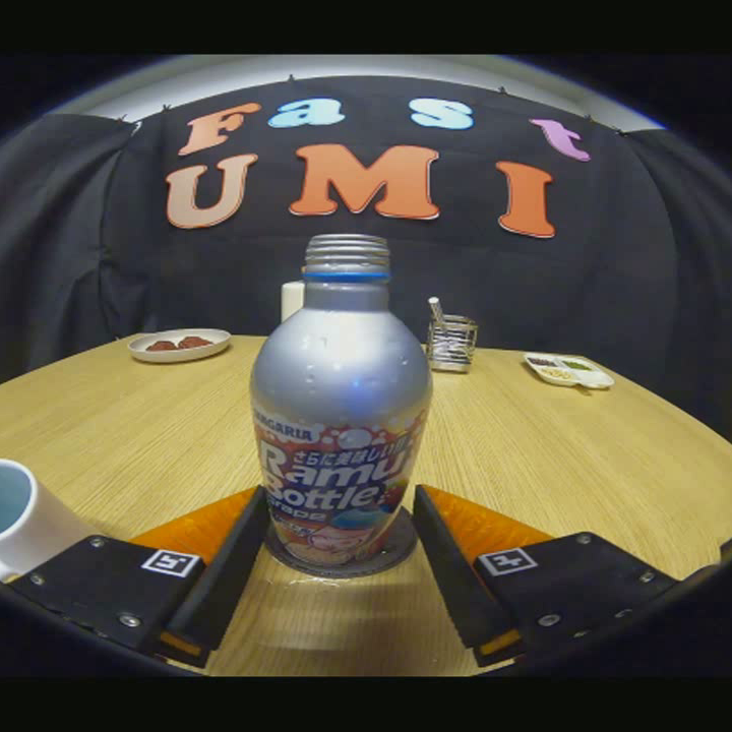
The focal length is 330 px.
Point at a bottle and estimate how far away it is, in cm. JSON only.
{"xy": [341, 427], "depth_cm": 9.6}
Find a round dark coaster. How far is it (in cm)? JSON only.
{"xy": [397, 555], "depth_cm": 14.8}
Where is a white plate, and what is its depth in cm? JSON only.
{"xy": [180, 346], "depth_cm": 57.2}
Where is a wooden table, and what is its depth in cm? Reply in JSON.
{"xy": [589, 458], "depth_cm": 24.4}
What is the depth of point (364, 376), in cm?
9.4
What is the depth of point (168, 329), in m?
0.840
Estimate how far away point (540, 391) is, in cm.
41.3
